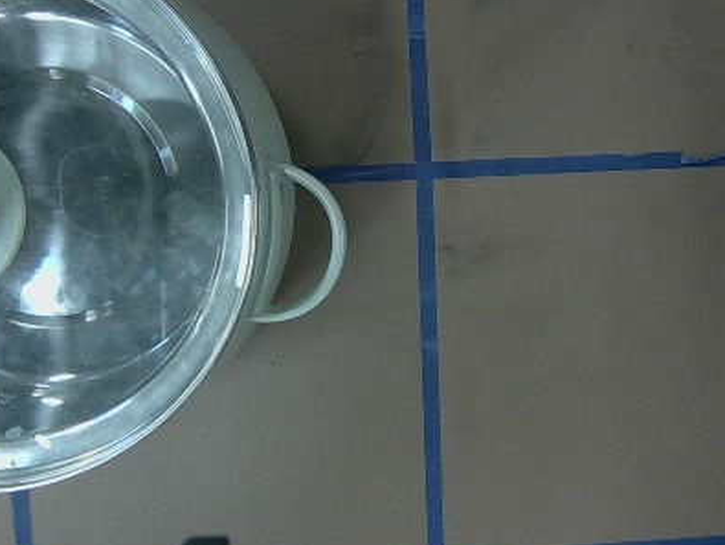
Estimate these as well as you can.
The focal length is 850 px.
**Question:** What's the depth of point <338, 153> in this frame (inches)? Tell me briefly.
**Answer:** Along the camera's viewing axis, point <338, 153> is 19.3 in out.

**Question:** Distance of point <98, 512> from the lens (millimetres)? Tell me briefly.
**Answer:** The camera sees point <98, 512> at a depth of 523 mm.

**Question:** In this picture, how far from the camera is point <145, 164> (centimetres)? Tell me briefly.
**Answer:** The distance from the camera to point <145, 164> is 39.9 cm.

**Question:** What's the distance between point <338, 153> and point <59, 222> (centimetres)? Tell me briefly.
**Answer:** From point <338, 153> to point <59, 222> it is 16.0 cm.

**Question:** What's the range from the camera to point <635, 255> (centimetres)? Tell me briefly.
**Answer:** Along the camera's viewing axis, point <635, 255> is 49.5 cm out.

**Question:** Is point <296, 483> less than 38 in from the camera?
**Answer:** Yes

